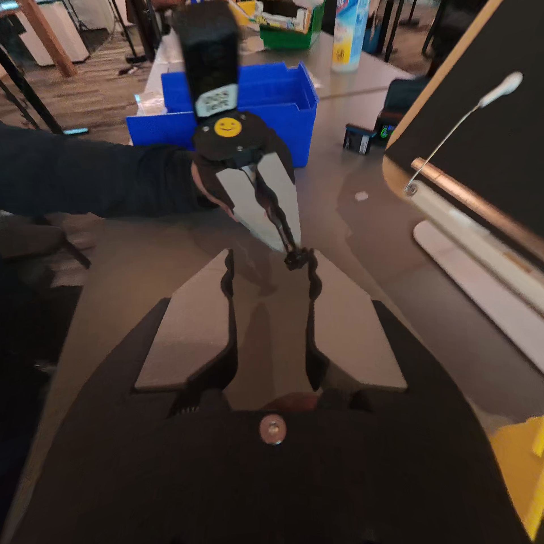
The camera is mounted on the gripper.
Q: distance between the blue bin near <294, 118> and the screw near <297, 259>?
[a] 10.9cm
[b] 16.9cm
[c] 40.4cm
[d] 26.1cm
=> d
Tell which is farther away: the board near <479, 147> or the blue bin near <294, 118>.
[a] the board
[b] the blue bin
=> b
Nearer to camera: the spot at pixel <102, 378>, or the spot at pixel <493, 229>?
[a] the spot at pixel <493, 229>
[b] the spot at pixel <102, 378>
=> b
